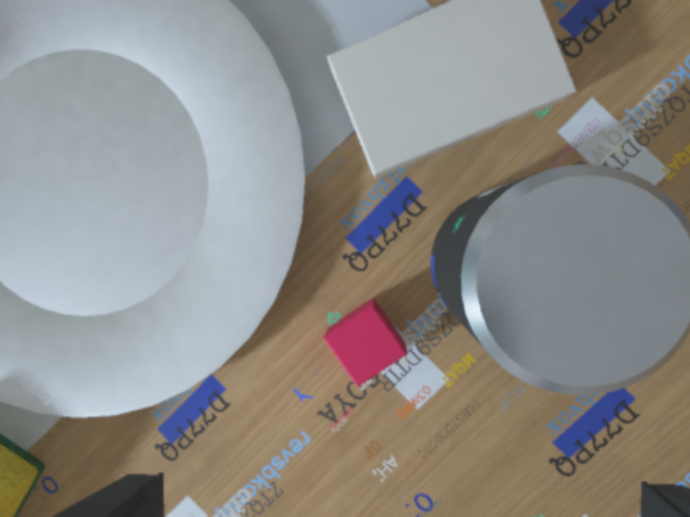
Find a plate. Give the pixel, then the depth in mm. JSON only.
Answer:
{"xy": [79, 194], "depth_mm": 284}

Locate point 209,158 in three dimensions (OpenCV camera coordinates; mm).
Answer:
(-73, -54, 278)

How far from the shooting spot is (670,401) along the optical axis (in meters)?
0.275

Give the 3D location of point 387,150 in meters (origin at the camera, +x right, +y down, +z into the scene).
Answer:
(0.020, -0.053, 0.256)

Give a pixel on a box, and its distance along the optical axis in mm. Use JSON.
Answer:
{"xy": [449, 78], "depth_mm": 252}

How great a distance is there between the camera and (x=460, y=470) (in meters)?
0.283

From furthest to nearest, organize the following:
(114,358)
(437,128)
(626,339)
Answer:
1. (114,358)
2. (437,128)
3. (626,339)

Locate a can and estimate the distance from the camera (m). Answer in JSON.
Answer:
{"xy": [572, 277], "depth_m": 0.167}

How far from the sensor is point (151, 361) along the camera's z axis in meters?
0.278

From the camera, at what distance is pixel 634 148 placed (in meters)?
0.269

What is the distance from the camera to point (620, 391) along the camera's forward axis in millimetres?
276

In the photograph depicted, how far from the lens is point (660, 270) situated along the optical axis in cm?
16.5

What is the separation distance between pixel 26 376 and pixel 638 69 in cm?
35.9

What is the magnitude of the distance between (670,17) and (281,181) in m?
0.208

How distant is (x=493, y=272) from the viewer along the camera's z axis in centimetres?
16.8

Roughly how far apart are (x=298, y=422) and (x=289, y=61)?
7.71 inches

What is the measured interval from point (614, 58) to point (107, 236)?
0.280 meters

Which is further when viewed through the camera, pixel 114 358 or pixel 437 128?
pixel 114 358

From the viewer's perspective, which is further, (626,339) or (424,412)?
(424,412)

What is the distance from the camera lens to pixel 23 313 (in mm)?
288

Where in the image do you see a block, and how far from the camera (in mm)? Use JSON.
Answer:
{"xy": [365, 342], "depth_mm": 253}
